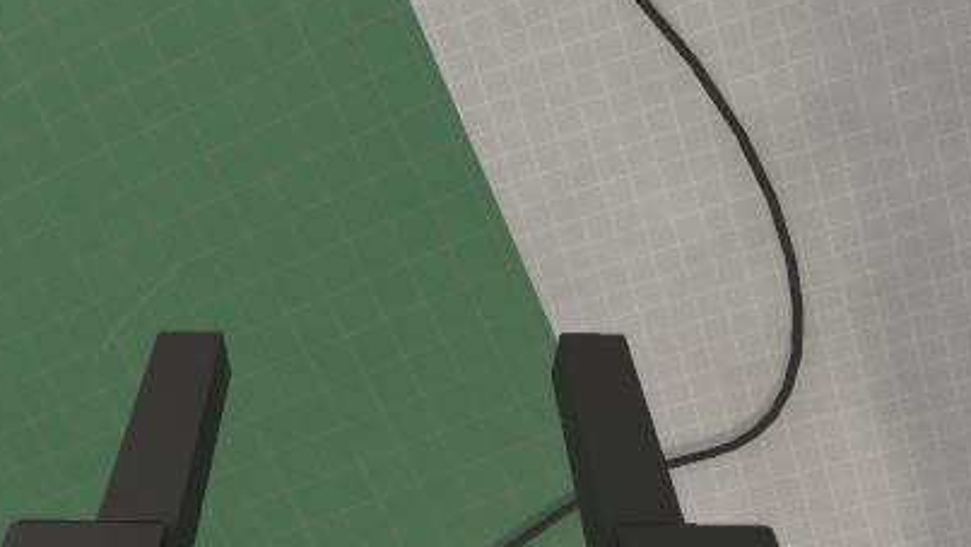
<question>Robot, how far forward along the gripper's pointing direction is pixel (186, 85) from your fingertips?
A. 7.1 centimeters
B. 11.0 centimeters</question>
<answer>B</answer>
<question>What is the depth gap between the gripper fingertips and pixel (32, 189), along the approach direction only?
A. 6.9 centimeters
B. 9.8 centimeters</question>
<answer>B</answer>
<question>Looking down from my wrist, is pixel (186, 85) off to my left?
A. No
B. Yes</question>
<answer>B</answer>
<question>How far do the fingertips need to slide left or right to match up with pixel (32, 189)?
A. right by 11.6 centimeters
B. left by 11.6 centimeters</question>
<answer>B</answer>
